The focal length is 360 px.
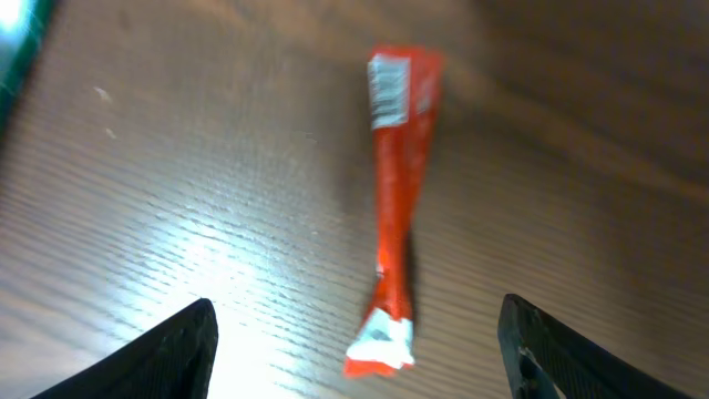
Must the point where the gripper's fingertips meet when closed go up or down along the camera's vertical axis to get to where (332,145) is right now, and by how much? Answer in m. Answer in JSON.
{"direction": "up", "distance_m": 0.060}

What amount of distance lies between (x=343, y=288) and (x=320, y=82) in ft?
0.33

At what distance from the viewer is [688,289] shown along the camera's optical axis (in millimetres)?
189

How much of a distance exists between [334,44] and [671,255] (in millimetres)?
204

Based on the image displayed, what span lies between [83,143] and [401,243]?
0.16 metres

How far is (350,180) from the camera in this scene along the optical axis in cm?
17.6

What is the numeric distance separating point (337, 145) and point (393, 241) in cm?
5.4

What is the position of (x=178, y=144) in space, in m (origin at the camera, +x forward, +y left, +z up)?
(0.171, 0.082, 0.025)

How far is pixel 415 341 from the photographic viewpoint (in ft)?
0.61

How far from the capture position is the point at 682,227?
0.18m

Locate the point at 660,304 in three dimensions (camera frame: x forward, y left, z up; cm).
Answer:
(18.9, -16.4, -5.6)

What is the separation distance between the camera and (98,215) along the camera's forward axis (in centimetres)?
17.3

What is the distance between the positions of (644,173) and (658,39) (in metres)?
0.07

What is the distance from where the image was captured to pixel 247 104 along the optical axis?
0.17 meters

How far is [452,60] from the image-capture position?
6.79 inches

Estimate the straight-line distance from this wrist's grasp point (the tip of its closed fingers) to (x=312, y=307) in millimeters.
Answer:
91

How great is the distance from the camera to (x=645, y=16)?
174mm

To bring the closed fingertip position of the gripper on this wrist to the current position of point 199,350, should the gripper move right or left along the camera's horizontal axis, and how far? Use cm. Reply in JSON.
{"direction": "left", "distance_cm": 3.6}

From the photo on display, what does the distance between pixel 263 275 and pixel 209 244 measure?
0.03 m

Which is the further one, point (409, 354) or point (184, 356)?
point (409, 354)

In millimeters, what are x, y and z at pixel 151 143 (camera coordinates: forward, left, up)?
(171, 96, 26)

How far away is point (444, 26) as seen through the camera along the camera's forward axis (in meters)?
0.17

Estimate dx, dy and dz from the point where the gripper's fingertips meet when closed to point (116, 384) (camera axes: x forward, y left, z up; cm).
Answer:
(-3.7, 3.8, 0.4)
